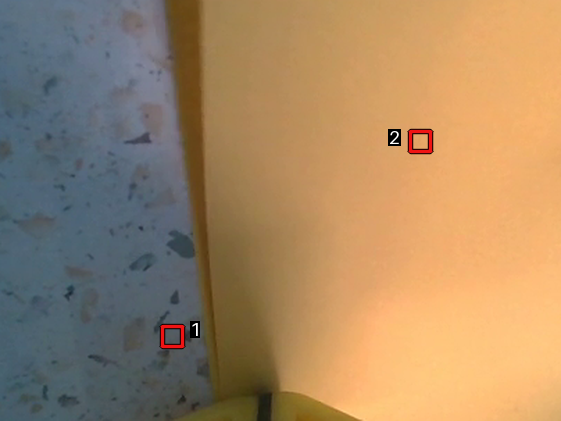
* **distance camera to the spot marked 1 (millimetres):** 79
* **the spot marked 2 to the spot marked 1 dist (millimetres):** 48
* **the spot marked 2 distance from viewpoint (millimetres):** 86
